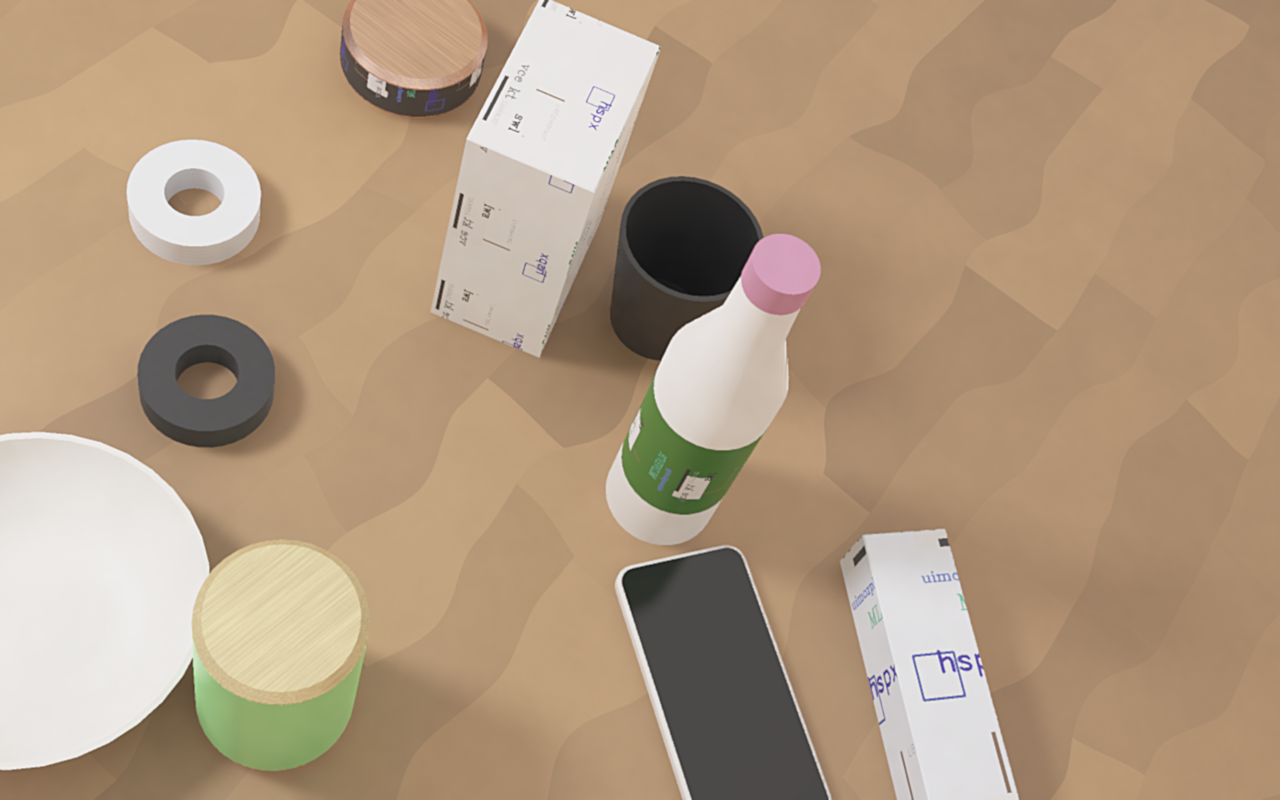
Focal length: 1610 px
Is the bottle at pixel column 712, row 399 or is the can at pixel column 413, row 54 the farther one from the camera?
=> The can.
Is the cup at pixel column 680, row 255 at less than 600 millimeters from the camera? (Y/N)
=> N.
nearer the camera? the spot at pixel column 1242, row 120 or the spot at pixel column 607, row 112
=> The spot at pixel column 607, row 112.
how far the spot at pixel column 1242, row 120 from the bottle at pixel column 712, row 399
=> About 572 millimeters.
